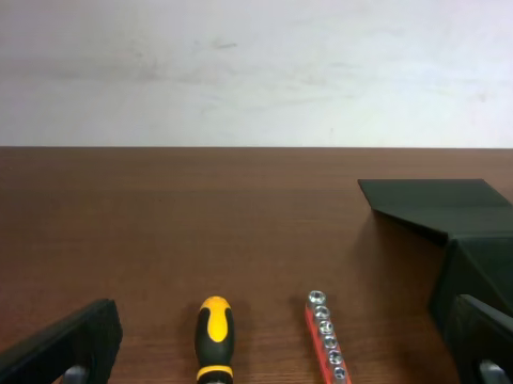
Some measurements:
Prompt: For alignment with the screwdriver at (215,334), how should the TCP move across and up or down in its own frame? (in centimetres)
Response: Left 5.1 cm, down 13.0 cm

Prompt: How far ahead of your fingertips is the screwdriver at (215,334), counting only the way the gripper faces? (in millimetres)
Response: 109 mm

